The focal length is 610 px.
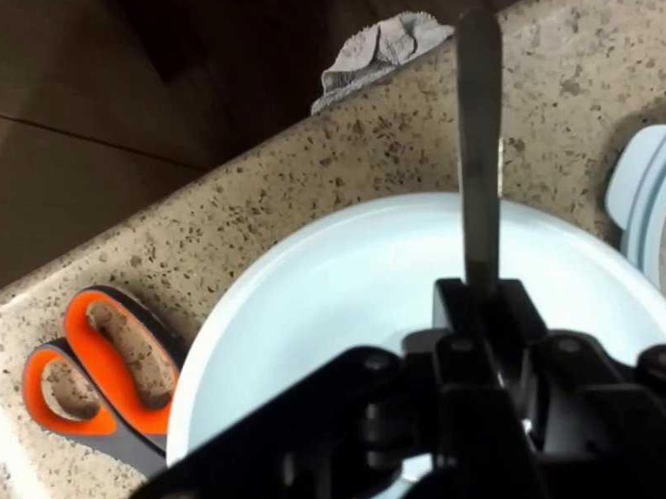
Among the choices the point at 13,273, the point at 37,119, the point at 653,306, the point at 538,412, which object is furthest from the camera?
the point at 37,119

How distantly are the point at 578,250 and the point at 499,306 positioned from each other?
0.070 metres

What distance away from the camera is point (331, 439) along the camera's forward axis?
102 mm

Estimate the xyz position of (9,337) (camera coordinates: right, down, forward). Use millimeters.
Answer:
(-153, 42, 302)

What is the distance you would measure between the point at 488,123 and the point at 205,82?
41.20 inches

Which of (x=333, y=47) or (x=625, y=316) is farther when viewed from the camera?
(x=333, y=47)

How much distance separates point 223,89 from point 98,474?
36.32 inches

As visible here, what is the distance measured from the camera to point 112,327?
0.292 metres

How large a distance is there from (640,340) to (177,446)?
18.0 cm

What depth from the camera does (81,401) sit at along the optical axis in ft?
0.966

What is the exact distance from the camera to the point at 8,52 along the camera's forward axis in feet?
2.011

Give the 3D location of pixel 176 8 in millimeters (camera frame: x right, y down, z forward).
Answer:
(-278, -431, 1129)

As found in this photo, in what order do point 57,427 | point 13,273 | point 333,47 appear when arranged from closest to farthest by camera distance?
point 57,427, point 13,273, point 333,47

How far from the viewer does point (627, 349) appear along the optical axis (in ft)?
0.739

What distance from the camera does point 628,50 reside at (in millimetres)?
260

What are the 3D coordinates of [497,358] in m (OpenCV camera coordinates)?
(0.043, 0.028, 0.156)

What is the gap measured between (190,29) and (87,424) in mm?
979

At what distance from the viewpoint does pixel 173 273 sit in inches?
11.46

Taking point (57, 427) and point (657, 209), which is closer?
point (657, 209)

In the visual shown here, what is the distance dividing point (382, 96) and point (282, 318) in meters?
0.112

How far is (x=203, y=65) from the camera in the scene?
112.8 cm

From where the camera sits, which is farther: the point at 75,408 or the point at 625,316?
the point at 75,408

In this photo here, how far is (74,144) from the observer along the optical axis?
638 millimetres
